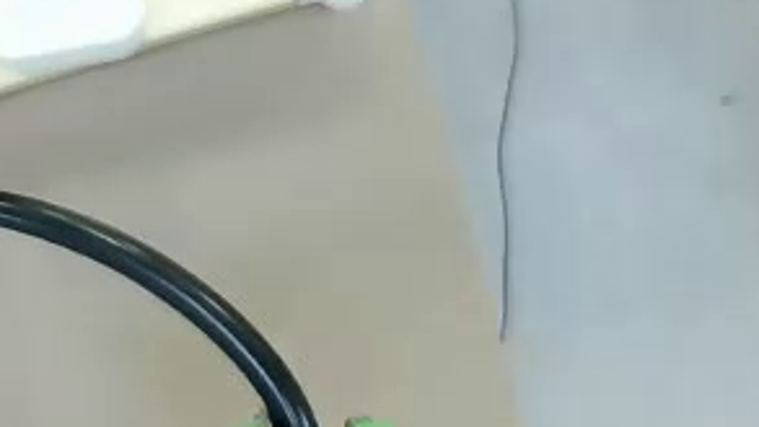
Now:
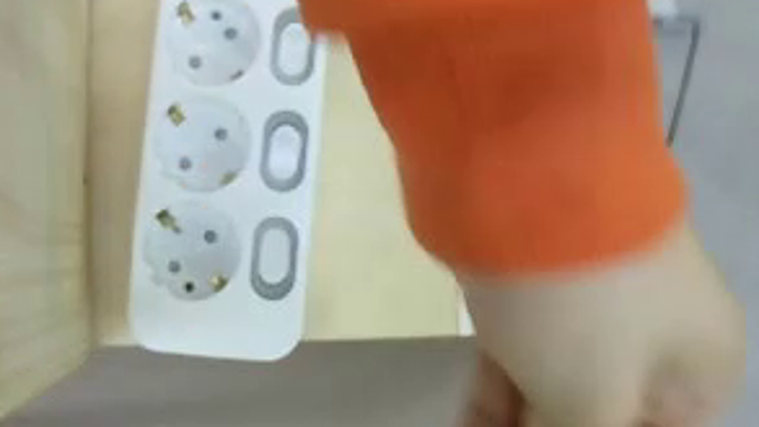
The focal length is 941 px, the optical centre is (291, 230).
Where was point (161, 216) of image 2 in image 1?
out of view
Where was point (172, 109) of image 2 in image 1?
out of view
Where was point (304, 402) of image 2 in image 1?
[178, 119]
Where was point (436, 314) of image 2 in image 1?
out of view
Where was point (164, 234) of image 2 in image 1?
out of view
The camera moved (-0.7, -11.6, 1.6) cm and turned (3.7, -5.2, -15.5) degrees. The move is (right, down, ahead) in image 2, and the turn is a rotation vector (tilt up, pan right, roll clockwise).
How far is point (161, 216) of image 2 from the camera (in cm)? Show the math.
Match in image 1: out of view, so can't triangulate
Depth by eye ≈ 37.0 cm
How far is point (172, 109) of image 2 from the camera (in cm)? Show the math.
Match in image 1: out of view, so can't triangulate
Depth by eye ≈ 37.3 cm
